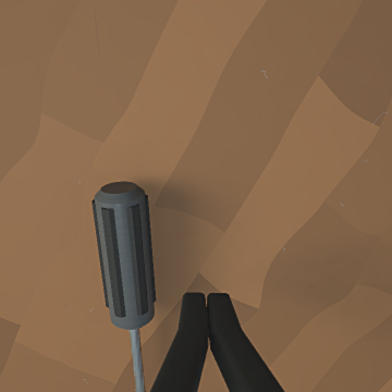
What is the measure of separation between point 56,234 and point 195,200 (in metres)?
0.066

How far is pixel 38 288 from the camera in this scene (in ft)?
0.602

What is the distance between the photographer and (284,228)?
0.585 ft

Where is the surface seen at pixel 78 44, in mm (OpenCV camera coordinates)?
(-45, -58, 145)

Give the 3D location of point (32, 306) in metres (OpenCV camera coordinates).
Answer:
(-0.082, 0.055, 0.187)

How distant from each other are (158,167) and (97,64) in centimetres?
4.8

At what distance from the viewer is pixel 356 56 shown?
15.2 cm

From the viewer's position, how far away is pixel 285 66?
0.152 metres

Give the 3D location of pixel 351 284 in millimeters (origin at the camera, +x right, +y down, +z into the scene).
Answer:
(75, 43, 191)

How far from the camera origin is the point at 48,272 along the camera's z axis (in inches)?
7.12

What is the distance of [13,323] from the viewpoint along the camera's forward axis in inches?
7.50

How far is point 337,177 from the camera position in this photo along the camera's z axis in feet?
0.558

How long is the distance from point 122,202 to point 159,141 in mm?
31

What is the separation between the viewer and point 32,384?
0.675 feet

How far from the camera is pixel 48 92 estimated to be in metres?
0.151
